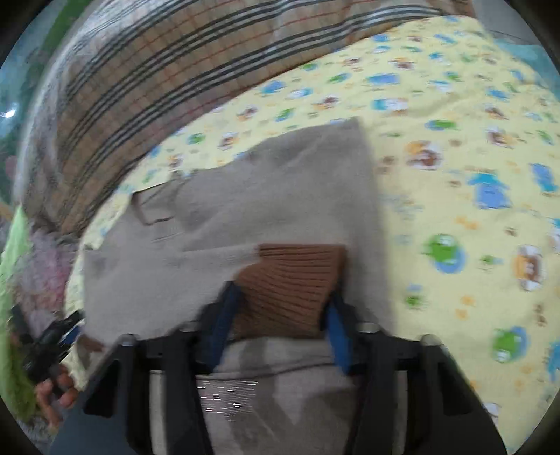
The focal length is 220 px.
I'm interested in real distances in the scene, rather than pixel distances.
Please determine how far apart point (200, 215) and point (307, 96) are. Answer: About 189 mm
How far from the camera would you say point (200, 215) is? Answer: About 201 mm
Depth of point (328, 57) from the viewer? Answer: About 242 mm
Which is the closer of the two, point (337, 198) or point (250, 174)? Answer: Point (337, 198)
quick check: point (200, 196) or point (225, 258) closer to cam? Answer: Point (225, 258)
If I'm looking through this camera, how far away is point (307, 96)? Answer: About 226 mm
